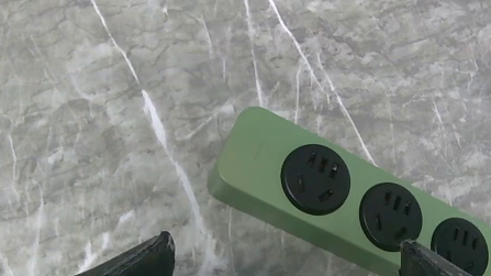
The green power strip: still ahead of the fingertips after they advance 2.8 cm in the direction they face? True or false?
Answer: True.
Relative to my gripper, is the green power strip on the left or the right?
Answer: left
